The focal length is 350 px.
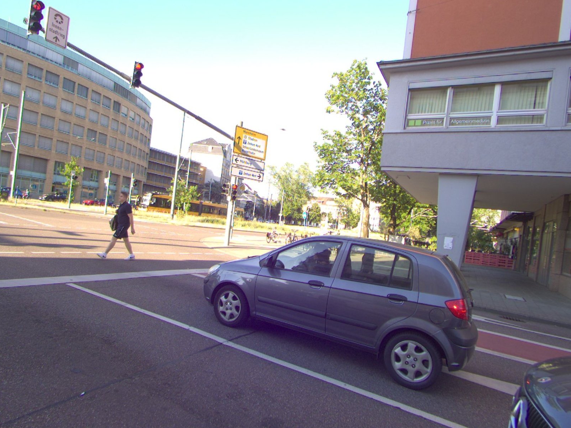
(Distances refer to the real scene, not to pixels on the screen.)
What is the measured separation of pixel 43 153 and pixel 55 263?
205 feet

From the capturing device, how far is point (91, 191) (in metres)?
67.5

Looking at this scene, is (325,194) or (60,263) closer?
(60,263)

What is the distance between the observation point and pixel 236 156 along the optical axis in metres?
17.7

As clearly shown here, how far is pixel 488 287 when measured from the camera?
14196 mm

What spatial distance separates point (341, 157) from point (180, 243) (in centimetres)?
1497

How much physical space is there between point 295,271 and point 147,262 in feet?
19.5

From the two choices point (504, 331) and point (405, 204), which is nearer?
point (504, 331)

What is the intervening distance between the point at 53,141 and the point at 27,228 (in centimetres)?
5667

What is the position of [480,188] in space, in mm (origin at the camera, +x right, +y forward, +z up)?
(8560, 16089, 1074)

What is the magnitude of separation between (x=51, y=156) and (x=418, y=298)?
6976cm

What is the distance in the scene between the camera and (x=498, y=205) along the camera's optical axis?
21.7 meters

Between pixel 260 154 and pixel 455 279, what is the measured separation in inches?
616

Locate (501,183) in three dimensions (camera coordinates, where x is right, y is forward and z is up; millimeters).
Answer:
(8421, 14324, 1139)

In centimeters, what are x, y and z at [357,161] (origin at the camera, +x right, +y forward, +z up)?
(555, 2789, 394)

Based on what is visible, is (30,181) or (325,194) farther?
(30,181)

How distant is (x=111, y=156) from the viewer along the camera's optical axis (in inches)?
2798

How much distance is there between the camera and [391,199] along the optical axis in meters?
34.6

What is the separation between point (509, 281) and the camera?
1758cm

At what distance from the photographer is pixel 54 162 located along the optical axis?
59.3 meters

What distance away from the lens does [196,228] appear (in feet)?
95.4

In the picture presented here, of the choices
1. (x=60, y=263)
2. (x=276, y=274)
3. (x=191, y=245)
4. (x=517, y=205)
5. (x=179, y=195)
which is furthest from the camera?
(x=179, y=195)

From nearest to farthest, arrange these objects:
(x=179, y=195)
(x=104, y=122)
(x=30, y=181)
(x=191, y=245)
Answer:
(x=191, y=245)
(x=179, y=195)
(x=30, y=181)
(x=104, y=122)
